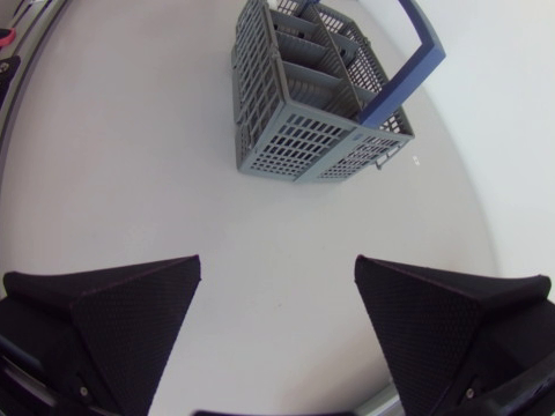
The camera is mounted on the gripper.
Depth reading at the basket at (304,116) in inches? 7.3 inches.
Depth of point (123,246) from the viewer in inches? 7.7 inches.
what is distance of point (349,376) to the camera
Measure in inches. 9.5 inches.
